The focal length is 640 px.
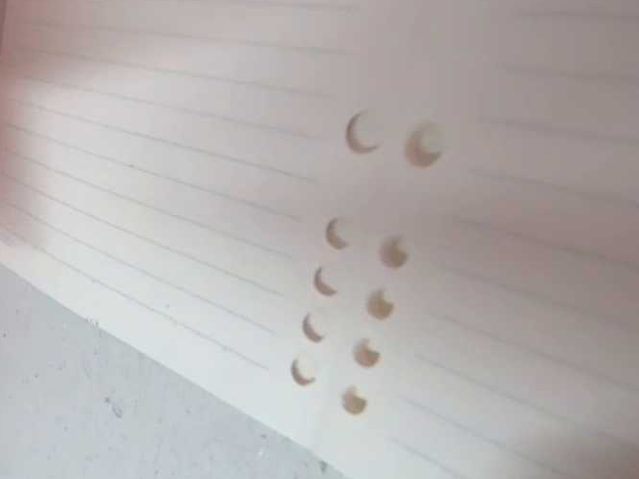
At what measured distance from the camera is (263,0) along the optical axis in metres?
0.149

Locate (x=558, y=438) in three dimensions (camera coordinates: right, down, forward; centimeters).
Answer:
(3.7, 3.1, 12.0)

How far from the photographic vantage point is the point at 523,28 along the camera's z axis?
4.83 inches

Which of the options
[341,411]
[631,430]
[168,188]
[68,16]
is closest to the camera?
[631,430]

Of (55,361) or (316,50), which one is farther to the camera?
(55,361)

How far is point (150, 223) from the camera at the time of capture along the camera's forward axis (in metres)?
0.168

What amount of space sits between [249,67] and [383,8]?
0.106ft

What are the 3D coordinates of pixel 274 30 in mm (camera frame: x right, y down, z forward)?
(-12, -43, 147)

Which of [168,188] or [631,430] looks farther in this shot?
[168,188]

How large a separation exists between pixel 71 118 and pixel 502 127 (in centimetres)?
12.2

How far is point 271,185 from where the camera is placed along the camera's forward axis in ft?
0.484

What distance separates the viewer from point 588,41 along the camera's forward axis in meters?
0.118

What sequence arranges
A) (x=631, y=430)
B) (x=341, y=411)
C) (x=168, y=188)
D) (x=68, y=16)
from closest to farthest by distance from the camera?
(x=631, y=430) → (x=341, y=411) → (x=168, y=188) → (x=68, y=16)

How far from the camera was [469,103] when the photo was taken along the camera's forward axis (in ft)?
0.416

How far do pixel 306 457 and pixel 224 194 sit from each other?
5.9cm

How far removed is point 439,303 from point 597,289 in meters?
0.024

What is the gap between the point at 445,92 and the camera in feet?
0.422

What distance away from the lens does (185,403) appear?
0.163 m

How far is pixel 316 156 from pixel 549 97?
0.043 metres

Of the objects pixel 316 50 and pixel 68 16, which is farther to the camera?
pixel 68 16

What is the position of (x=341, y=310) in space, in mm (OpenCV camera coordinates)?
(3, 14, 139)

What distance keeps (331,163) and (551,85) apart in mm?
40

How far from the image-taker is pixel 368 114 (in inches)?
5.41
